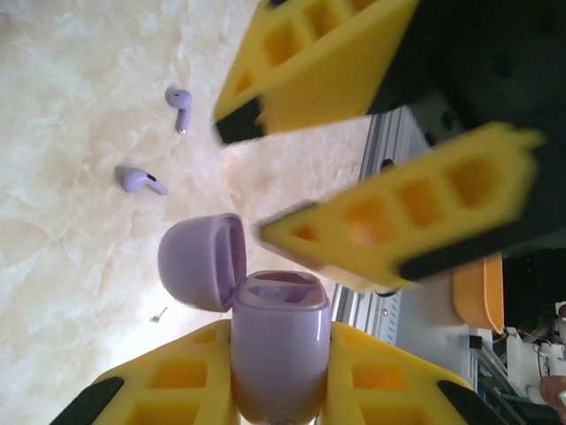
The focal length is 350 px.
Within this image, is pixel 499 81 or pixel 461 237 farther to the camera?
pixel 499 81

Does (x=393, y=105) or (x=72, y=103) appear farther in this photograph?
(x=72, y=103)

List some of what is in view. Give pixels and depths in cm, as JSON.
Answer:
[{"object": "marble table", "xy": [62, 115], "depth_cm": 20.7}, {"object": "pale purple charging case", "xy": [279, 306], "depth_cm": 6.6}]

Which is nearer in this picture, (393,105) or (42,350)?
(393,105)

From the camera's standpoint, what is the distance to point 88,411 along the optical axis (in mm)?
59

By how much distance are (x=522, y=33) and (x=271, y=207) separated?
0.867 ft

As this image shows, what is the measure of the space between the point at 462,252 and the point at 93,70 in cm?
24.2

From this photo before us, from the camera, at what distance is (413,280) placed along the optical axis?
0.075 m

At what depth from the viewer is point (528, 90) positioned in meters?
0.086

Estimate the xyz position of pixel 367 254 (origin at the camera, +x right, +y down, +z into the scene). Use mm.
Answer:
(21, 9, 79)

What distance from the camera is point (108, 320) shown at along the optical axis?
0.696 ft

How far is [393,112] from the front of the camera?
607 millimetres

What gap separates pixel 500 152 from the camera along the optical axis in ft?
0.236

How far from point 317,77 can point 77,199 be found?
0.175m

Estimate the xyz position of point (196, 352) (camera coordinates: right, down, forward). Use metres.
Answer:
(-0.018, 0.030, 0.076)

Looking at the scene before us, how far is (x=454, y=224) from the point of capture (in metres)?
0.073

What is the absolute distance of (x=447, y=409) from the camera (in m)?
0.060

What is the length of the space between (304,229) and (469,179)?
0.129 ft
